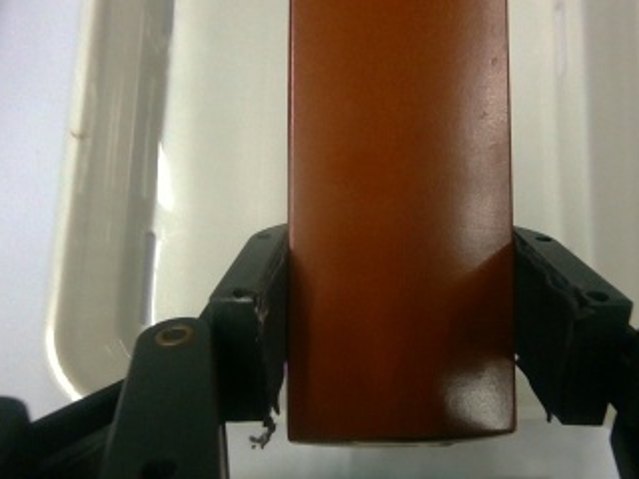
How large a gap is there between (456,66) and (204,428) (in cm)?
8.1

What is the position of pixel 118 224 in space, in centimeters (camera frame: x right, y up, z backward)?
(-7.2, 0.5, -16.2)

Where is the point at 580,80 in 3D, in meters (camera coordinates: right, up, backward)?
(0.118, 0.072, -0.186)

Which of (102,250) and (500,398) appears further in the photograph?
(102,250)

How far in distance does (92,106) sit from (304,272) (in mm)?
103

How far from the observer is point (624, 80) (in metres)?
0.162

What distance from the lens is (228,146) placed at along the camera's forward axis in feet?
0.594

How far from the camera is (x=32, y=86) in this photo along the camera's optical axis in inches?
7.15

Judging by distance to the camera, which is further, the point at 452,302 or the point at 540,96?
the point at 540,96

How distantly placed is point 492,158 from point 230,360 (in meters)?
0.064

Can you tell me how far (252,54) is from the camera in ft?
0.609

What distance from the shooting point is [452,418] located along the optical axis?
0.274 feet

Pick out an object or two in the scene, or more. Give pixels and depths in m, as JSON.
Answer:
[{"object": "white tray", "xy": [112, 200], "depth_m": 0.158}]

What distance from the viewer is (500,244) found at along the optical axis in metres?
0.086

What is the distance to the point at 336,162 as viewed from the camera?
9.0cm

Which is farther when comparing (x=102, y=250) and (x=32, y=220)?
(x=32, y=220)

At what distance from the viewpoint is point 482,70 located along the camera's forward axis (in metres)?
0.088

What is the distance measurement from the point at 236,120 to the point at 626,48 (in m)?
0.159
